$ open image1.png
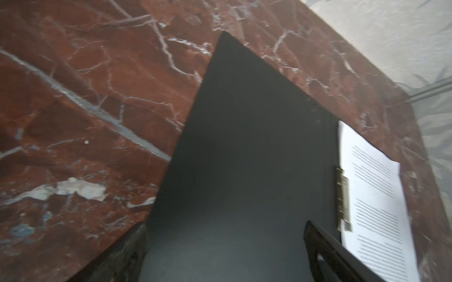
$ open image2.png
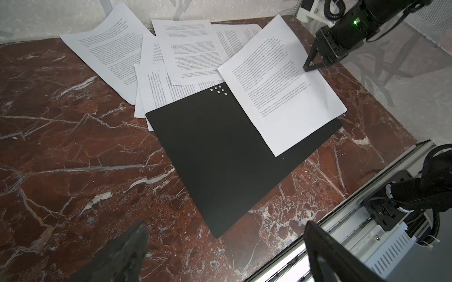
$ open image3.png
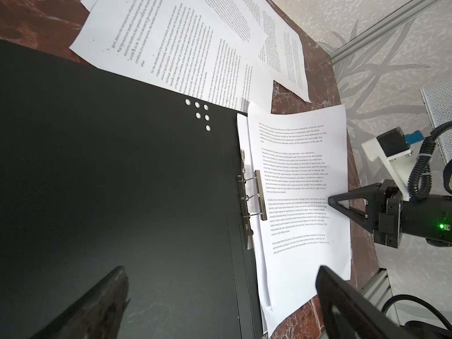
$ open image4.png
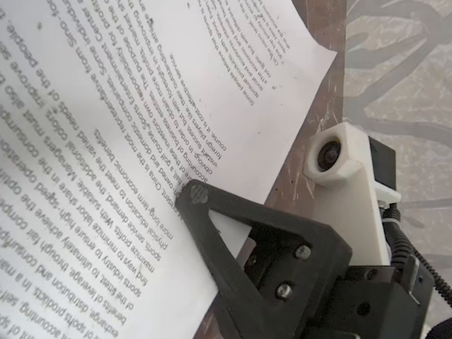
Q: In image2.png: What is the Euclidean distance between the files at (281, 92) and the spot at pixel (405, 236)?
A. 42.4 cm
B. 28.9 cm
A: A
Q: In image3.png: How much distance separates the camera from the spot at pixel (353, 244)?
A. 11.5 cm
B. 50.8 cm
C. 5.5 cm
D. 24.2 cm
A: B
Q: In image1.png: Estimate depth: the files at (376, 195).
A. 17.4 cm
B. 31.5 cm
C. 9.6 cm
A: B
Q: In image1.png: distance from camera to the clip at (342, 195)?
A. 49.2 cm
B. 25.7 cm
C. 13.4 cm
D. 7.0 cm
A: B
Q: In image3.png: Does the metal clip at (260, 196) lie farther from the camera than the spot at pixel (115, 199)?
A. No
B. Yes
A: B
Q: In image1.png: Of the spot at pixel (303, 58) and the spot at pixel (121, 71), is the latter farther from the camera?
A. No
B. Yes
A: A
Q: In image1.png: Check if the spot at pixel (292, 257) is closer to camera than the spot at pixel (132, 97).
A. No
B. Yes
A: A
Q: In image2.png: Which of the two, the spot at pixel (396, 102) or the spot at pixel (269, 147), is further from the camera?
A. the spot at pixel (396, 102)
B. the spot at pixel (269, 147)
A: A
